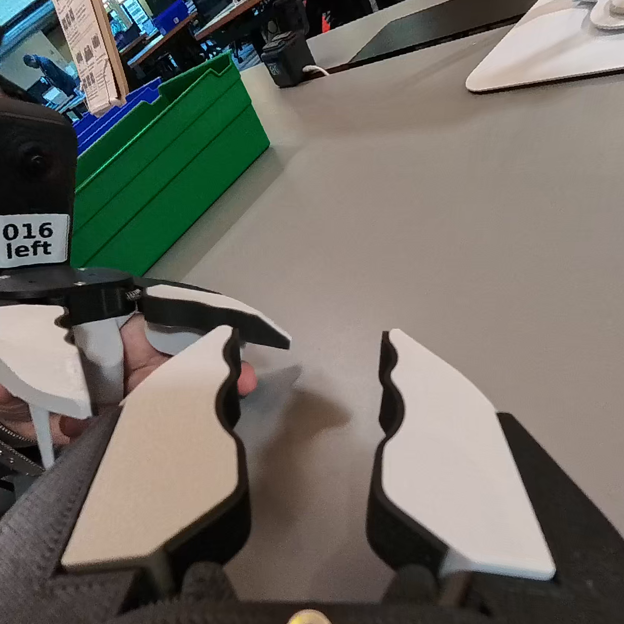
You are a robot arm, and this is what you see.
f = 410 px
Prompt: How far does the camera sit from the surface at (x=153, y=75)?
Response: 425.7 centimeters

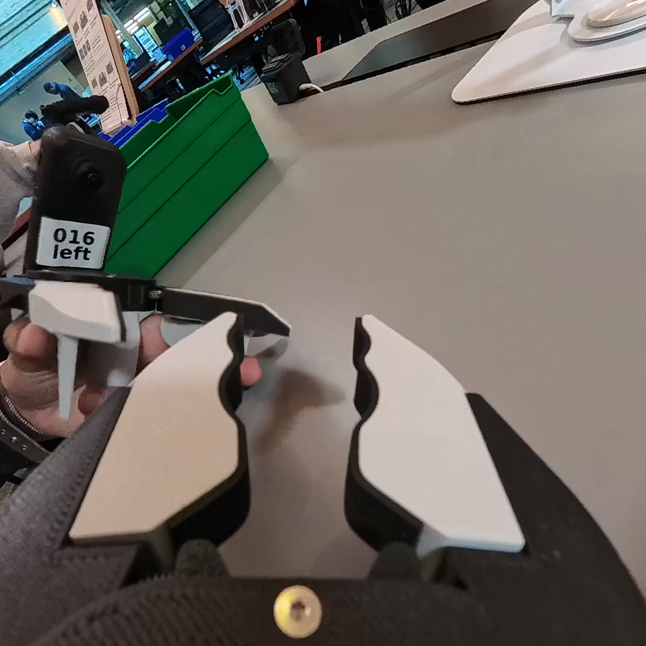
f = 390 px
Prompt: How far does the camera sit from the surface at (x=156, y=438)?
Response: 7.7 centimeters

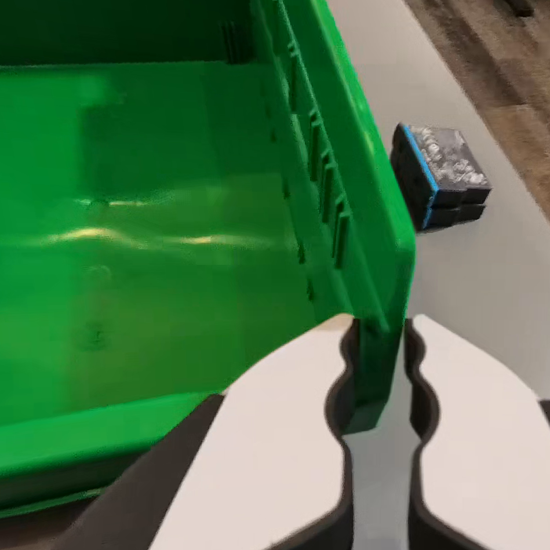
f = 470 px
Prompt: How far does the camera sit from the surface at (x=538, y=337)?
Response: 20.2 centimeters

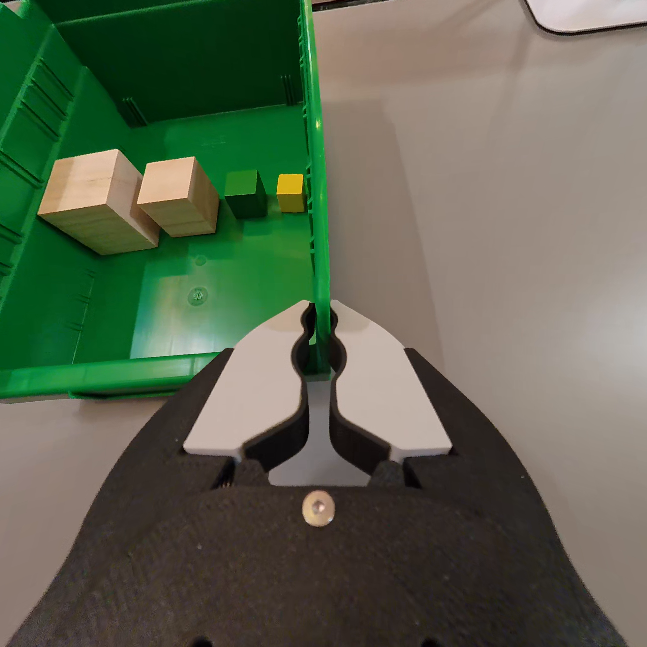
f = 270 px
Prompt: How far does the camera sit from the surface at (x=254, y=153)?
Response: 25.4 centimeters

